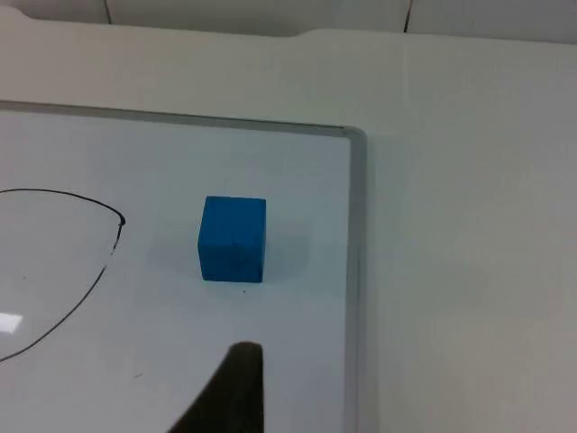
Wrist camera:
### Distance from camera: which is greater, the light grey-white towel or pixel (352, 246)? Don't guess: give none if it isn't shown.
none

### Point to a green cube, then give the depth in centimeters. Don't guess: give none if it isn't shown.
none

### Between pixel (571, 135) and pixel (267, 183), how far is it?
33.4 cm

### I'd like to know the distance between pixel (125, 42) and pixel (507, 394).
58.1 cm

